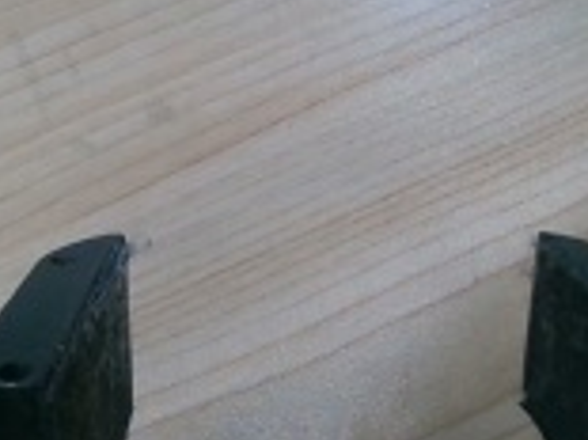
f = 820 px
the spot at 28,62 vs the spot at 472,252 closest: The spot at 472,252
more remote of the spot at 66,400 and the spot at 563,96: The spot at 563,96
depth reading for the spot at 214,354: 0.130 m
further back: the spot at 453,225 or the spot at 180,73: The spot at 180,73
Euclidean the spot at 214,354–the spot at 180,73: 0.065 m
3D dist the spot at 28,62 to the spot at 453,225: 0.095 m
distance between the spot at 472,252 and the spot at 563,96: 0.040 m
